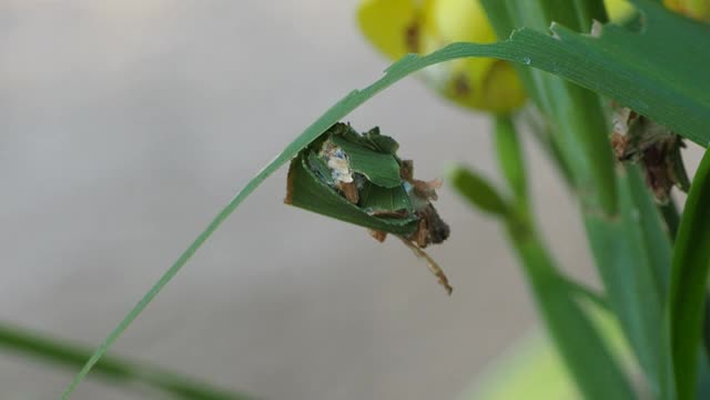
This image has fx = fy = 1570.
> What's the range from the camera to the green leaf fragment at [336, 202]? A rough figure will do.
That's 0.25m.
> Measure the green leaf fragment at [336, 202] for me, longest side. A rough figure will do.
Estimated 0.02m.
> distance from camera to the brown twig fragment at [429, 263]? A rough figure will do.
I'd say 0.27m.
